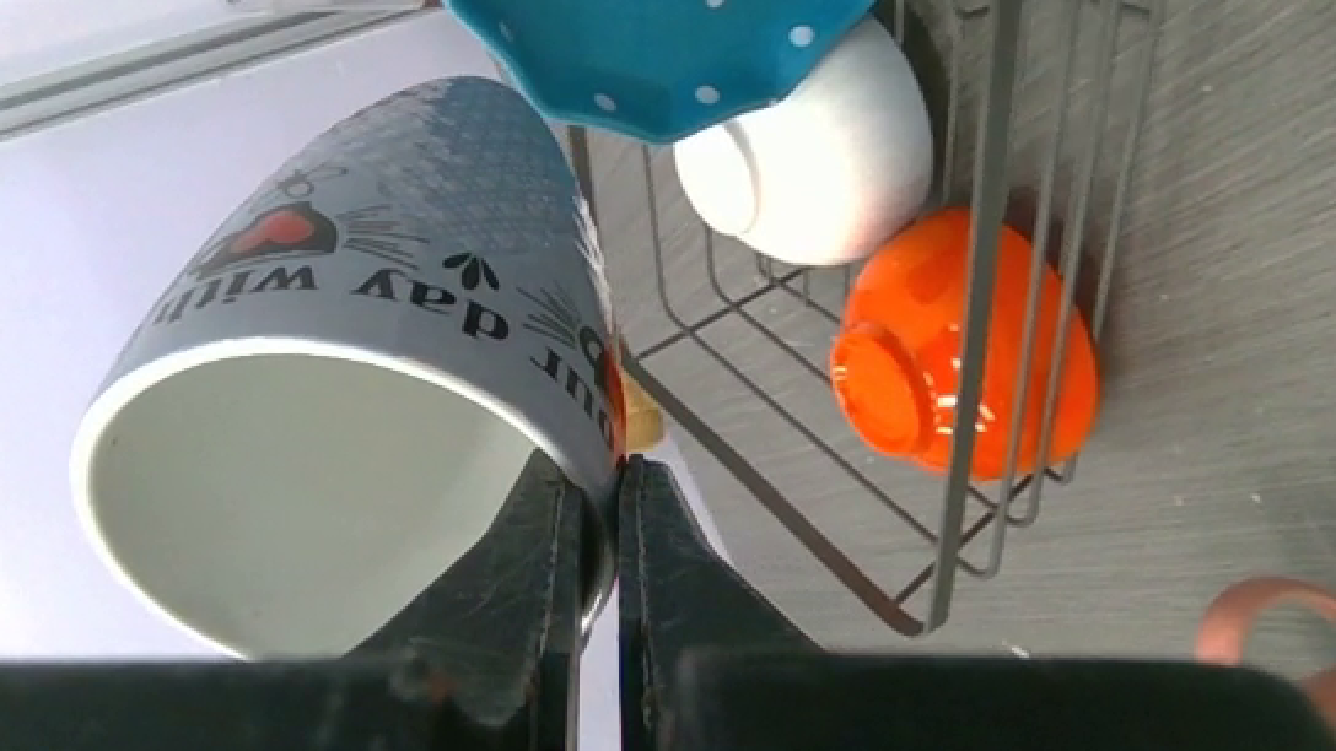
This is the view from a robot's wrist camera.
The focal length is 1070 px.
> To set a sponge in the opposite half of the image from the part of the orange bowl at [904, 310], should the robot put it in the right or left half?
Left
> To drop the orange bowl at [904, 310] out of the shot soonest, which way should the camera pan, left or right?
Left
